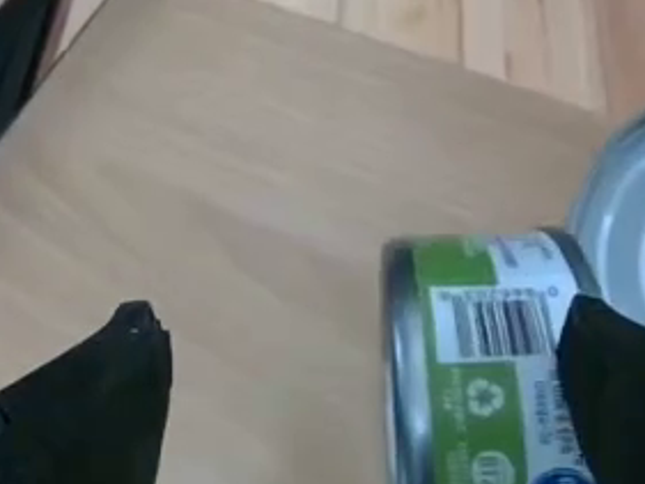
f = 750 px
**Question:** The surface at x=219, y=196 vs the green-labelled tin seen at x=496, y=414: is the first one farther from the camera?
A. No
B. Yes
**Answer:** B

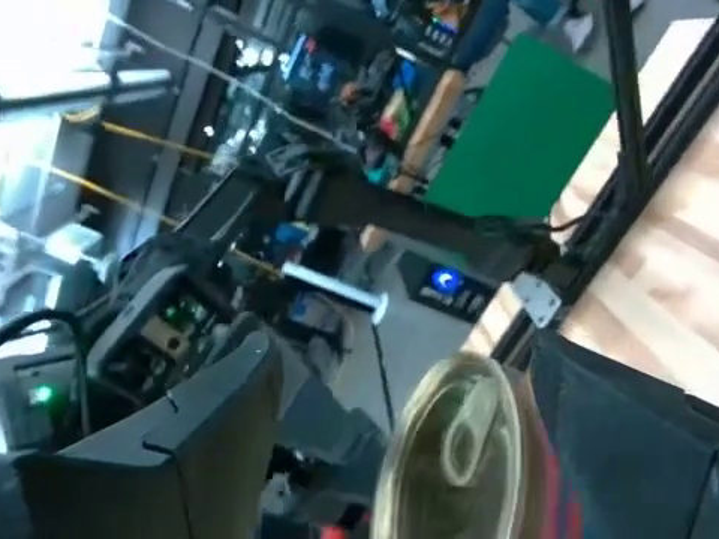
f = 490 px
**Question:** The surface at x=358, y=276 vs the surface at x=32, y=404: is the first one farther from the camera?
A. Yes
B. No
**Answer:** A

